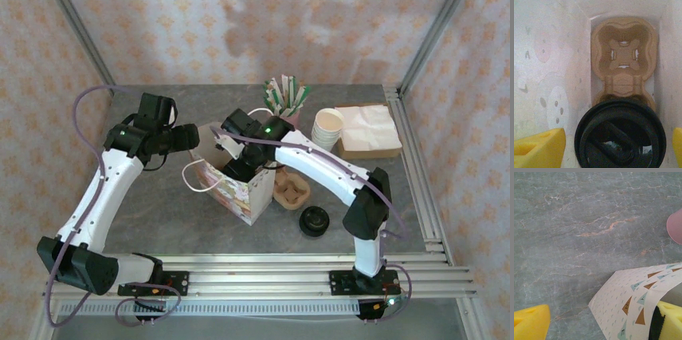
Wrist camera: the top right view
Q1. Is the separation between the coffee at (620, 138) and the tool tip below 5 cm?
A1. yes

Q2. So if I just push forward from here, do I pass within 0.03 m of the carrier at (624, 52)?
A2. yes

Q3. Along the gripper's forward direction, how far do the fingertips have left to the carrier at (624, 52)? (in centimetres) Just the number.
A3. 17.8

